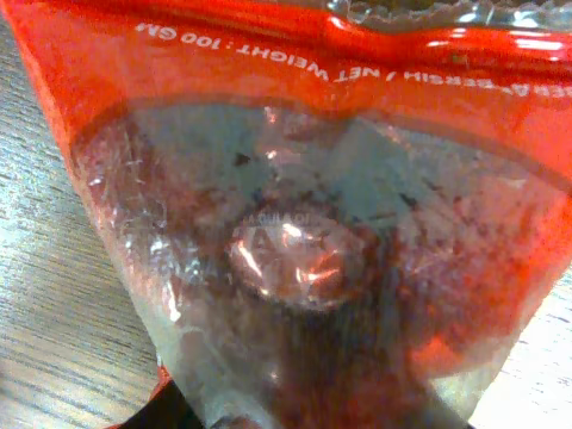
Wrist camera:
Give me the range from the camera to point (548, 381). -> Depth: 10.0 cm.
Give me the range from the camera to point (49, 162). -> Depth: 10.8 cm.
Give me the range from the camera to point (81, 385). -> Depth: 13.5 cm.
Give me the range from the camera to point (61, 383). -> Depth: 13.6 cm.
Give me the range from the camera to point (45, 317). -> Depth: 12.8 cm.
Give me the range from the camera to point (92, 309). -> Depth: 12.2 cm.
